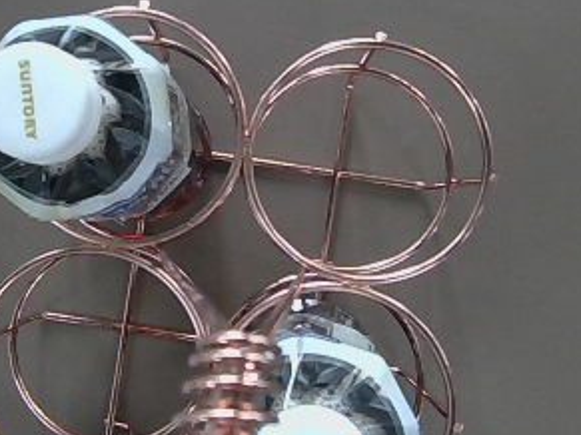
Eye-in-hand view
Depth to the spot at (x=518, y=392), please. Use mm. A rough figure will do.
about 450 millimetres
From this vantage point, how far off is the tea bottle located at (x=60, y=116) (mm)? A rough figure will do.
about 225 millimetres
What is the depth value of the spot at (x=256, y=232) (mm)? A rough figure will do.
about 444 millimetres
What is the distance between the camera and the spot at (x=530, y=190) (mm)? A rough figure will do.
about 450 millimetres
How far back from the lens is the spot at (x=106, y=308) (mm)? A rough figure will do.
about 441 millimetres
